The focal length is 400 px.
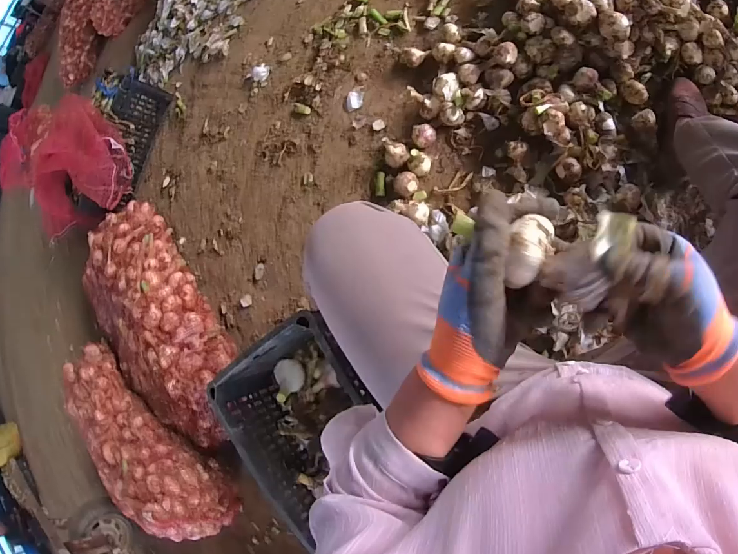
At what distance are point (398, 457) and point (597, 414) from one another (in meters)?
0.16

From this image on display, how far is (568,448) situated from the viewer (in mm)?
217

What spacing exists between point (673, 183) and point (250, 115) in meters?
0.99

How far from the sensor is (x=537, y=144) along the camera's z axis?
66.3 cm

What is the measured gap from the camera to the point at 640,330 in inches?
8.42

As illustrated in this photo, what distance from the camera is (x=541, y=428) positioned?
0.847 feet

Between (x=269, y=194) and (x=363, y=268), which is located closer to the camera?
(x=363, y=268)

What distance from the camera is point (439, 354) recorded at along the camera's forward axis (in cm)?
25.4

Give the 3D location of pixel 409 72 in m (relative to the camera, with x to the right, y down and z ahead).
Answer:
(0.066, -0.452, 0.795)

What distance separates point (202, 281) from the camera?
1.02m

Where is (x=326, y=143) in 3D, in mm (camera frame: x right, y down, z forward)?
(-108, -298, 859)

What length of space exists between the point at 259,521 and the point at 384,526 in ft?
3.05

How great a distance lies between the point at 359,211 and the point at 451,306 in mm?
217

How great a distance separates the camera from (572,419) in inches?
10.12

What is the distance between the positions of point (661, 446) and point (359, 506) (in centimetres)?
21.5

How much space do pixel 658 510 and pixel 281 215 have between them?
0.88 m

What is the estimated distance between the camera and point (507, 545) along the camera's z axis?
16.6cm

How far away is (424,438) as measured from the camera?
271 millimetres

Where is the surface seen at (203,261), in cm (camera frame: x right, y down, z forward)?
(-45.7, -4.2, 100.9)
